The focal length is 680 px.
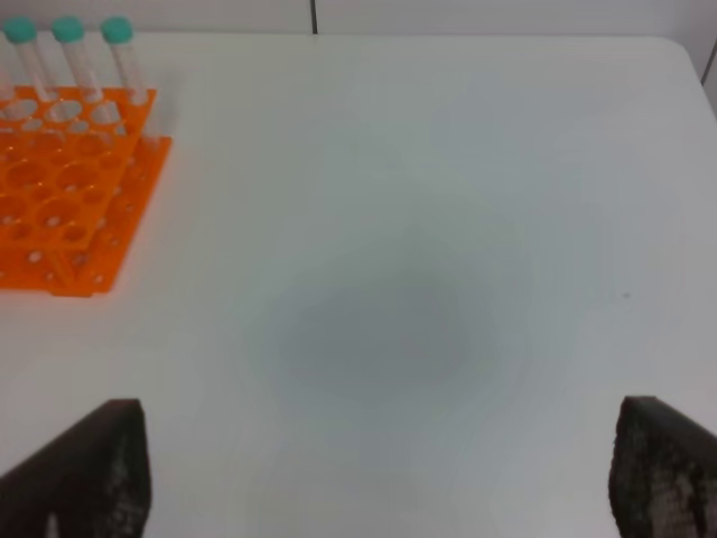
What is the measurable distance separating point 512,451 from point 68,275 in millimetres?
311

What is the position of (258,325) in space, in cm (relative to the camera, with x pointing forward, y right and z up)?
(45.9, -6.9, -3.7)

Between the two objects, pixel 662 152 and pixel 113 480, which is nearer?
pixel 113 480

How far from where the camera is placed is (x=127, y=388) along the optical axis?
42.8cm

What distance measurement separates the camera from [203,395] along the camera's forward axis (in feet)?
1.394

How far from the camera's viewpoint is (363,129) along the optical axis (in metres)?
0.598

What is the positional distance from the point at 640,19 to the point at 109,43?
1.634ft

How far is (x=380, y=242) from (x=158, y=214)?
174mm

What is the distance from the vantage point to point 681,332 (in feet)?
1.489

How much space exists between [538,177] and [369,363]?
226 mm

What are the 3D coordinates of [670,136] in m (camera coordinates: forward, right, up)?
(0.590, 0.265, 0.115)

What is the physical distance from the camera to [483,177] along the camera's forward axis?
55.6 centimetres

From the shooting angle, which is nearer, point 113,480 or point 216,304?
point 113,480

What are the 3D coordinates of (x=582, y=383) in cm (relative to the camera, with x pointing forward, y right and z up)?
(42.9, 13.8, -7.1)

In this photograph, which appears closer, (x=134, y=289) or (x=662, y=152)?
(x=134, y=289)

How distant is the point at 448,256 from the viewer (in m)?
0.500

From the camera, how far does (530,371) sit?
0.434m

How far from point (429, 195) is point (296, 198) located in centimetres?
10.6

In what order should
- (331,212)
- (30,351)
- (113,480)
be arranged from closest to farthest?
(113,480) → (30,351) → (331,212)

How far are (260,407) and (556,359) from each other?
190mm

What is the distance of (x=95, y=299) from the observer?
475mm

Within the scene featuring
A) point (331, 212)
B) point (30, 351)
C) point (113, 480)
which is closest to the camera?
point (113, 480)

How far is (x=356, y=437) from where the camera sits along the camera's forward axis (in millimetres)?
405
